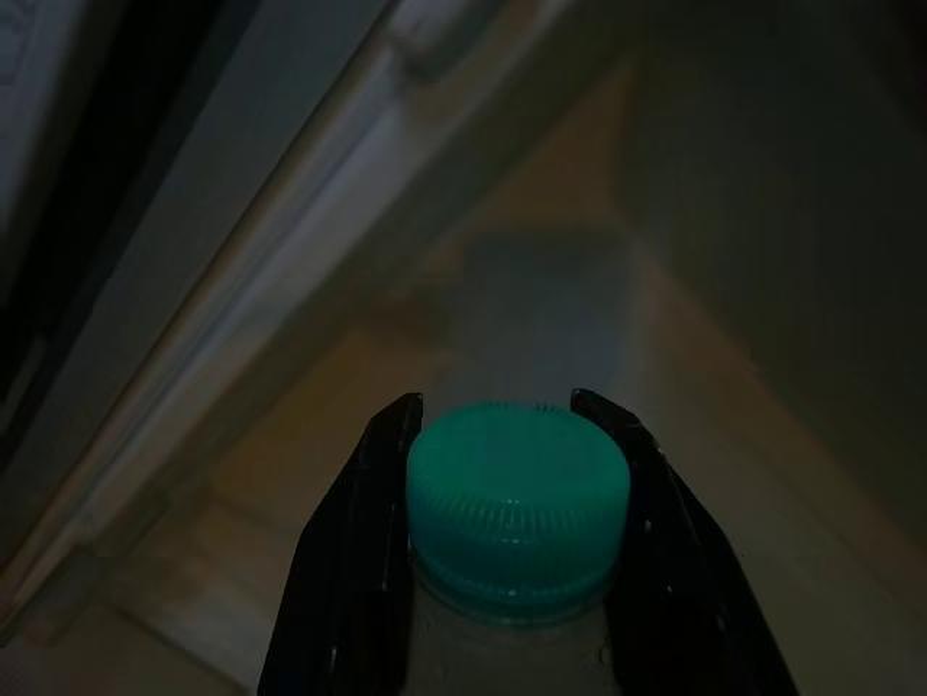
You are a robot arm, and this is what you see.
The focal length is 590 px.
Does the teal cap stretch wider than 1 cm?
Answer:
Yes
